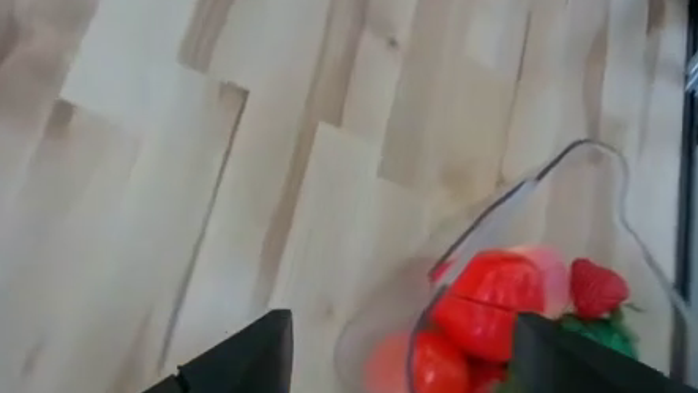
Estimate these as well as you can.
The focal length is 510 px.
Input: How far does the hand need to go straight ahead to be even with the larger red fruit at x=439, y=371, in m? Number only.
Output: 0.128
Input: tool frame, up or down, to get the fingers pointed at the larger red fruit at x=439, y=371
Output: down
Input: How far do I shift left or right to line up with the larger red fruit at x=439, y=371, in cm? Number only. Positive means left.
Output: -3.1
